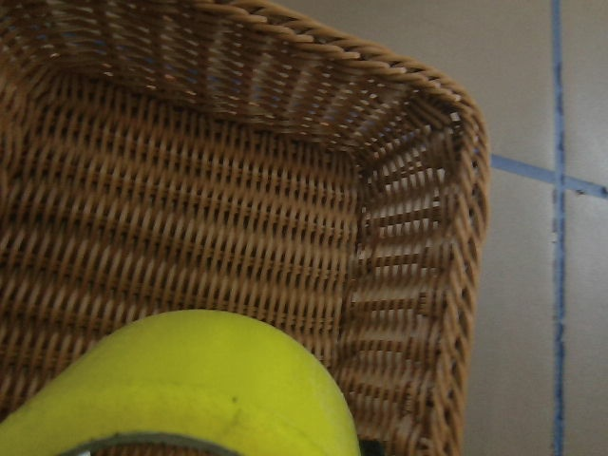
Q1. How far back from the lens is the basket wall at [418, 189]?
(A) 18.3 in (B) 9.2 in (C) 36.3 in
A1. (B)

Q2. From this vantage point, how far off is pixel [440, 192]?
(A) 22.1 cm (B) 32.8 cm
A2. (A)

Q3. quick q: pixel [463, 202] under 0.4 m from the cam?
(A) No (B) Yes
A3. (B)

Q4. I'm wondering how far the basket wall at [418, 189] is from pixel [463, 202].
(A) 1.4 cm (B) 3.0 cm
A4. (B)

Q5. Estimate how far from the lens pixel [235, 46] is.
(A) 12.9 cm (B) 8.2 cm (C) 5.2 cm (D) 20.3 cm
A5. (D)

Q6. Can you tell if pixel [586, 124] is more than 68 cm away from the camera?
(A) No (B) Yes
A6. (A)

